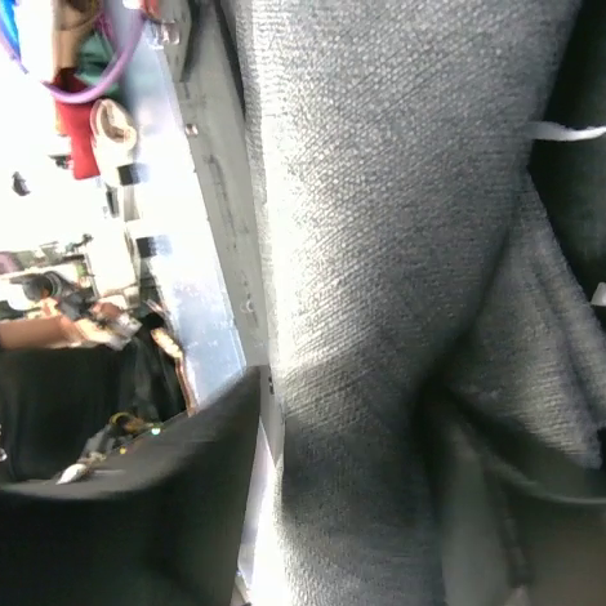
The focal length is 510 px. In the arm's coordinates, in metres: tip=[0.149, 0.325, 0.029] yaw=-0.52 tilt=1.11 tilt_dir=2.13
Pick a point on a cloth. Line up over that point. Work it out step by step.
Cloth: at (392, 108)
Where the gripper would land: (408, 359)
Gap right in the picture: about 0.038 m, after correcting for the viewing angle (in raw pixels, the point is left of the landing spot)
Gap up in the picture: about 0.076 m
Picture right, in the arm's axes = (cos(yaw), sin(yaw)) = (cos(-0.52), sin(-0.52)) = (0.868, -0.497)
Picture up, in the arm's axes = (-sin(yaw), cos(yaw)) = (0.497, 0.868)
Move = gap right * picture right + gap up * picture up = 0.038 * (0.868, -0.497) + 0.076 * (0.497, 0.868) = (0.071, 0.047) m
New position = tip + move = (0.149, 0.325) + (0.071, 0.047) = (0.220, 0.372) m
Distance to move = sqrt(0.071^2 + 0.047^2) = 0.085 m
Lined up before moving (within 0.02 m)? 0.085 >= 0.02, so no
